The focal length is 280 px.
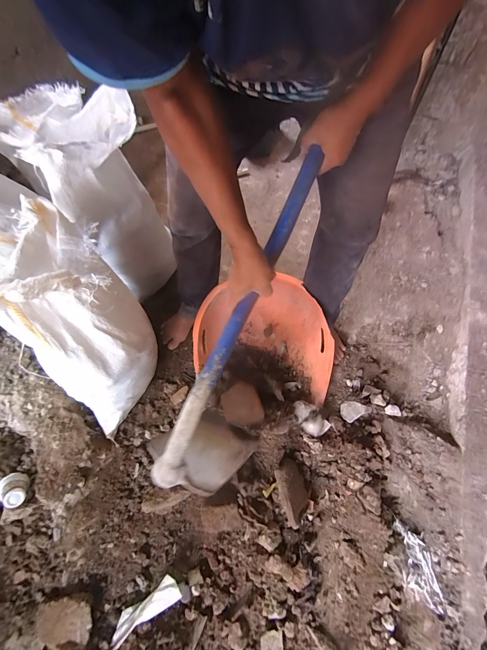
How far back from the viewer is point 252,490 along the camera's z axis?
69.9cm

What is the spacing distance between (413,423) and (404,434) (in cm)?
5.3

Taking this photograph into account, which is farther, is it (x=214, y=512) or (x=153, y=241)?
(x=153, y=241)

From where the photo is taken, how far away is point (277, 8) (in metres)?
0.213

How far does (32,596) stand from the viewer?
67.1cm

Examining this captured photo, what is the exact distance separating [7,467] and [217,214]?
0.831 meters

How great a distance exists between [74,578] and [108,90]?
1191mm

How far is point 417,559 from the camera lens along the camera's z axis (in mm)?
649

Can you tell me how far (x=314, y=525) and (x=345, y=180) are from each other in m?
0.792

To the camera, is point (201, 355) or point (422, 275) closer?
point (201, 355)

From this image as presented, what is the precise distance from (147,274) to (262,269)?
608 millimetres

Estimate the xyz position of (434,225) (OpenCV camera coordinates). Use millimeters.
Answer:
(802, -416, 1195)

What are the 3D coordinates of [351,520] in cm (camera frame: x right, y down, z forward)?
(26.7, 48.1, 70.2)

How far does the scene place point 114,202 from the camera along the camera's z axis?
77.5 cm

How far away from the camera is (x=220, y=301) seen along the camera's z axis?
93.0 cm

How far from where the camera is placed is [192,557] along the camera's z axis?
0.686 meters

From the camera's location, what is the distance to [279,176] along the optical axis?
1.368 m

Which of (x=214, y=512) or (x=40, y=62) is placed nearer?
(x=214, y=512)

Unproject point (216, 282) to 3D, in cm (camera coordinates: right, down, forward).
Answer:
(-8.7, -13.6, 91.8)

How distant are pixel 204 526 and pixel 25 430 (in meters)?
0.552

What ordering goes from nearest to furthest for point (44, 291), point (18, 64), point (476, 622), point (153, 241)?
point (44, 291)
point (476, 622)
point (153, 241)
point (18, 64)

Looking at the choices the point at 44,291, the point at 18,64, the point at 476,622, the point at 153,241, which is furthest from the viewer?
the point at 18,64

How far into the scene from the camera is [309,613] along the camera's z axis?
24.33 inches
